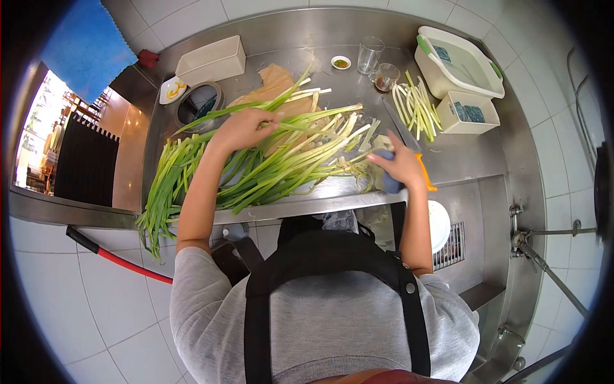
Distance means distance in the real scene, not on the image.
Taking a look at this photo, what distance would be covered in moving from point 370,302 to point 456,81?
67.4 centimetres

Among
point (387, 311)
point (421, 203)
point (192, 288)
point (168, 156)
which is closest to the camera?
point (387, 311)

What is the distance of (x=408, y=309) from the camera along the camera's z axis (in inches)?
7.39

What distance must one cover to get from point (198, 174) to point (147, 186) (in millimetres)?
475

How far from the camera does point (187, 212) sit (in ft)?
0.993

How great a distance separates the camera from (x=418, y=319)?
0.567 feet

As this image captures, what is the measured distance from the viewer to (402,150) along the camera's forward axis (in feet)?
1.225

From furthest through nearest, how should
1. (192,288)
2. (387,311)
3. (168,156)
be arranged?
(168,156), (192,288), (387,311)

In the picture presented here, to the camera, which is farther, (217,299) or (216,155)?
(216,155)

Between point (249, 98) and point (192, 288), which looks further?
point (249, 98)

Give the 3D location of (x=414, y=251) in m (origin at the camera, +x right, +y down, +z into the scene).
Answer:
(0.212, 0.120, 0.350)

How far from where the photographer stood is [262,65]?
24.69 inches

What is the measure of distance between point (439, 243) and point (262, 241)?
1.104m

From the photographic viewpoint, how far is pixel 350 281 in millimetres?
241

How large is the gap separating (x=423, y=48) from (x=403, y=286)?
0.704m

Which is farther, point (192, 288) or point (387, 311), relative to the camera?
point (192, 288)

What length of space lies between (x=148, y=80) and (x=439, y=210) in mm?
1400

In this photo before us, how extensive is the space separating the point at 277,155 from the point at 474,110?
79.9 centimetres

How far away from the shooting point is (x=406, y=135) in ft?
1.908

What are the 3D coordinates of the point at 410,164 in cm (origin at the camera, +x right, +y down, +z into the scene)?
(19.8, -5.5, 35.4)

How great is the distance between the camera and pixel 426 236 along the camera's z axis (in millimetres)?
354

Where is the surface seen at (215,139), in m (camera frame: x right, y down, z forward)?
(-0.159, -0.088, 0.293)

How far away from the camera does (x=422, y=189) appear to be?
13.54 inches
